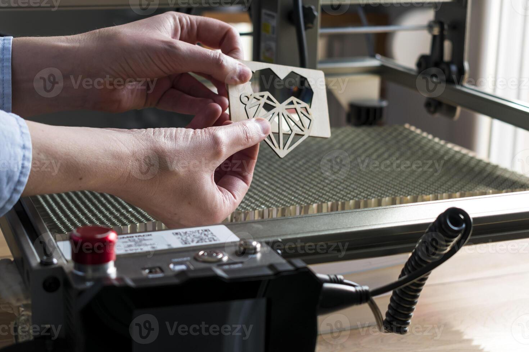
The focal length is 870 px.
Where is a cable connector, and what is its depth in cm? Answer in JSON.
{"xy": [342, 297], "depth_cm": 61.1}
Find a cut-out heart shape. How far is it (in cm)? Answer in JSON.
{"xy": [282, 103], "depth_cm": 87.2}
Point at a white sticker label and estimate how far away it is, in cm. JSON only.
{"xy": [165, 240], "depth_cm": 62.6}
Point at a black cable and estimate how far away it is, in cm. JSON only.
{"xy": [410, 275], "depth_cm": 62.7}
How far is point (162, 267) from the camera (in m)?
0.58
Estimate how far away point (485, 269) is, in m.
0.92
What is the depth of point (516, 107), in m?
1.00
